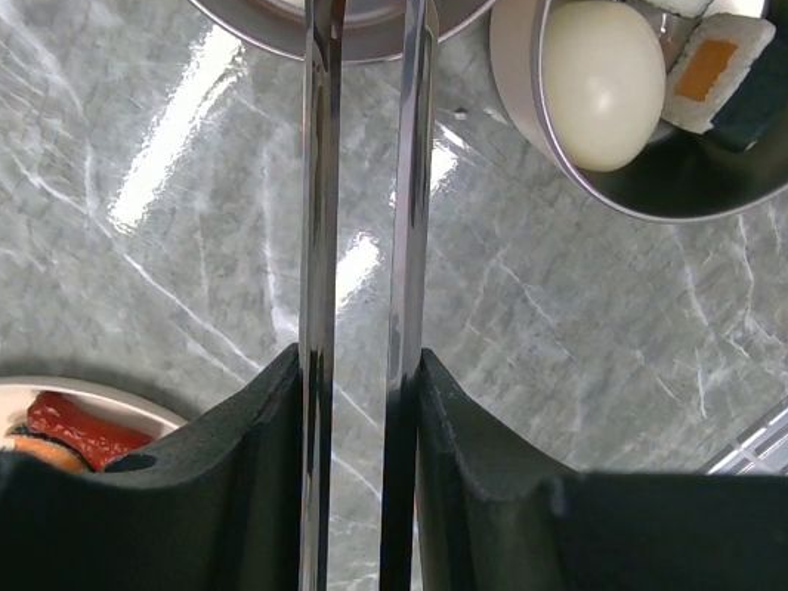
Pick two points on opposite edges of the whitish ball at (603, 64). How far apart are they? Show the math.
Actual span: about 5.5 cm
Edge pixels: (603, 0), (603, 170)
Apparent span = 170 - 0 = 170 px
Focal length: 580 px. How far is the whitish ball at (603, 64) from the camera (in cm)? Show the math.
Depth = focal length * actual span / apparent span = 580 * 5.5 / 170 = 18.8 cm
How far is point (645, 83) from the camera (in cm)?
18.8
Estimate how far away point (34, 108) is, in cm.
21.5
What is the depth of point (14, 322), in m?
0.256
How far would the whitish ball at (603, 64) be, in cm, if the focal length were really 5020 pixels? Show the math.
Depth = focal length * actual span / apparent span = 5020 * 5.5 / 170 = 162.4 cm
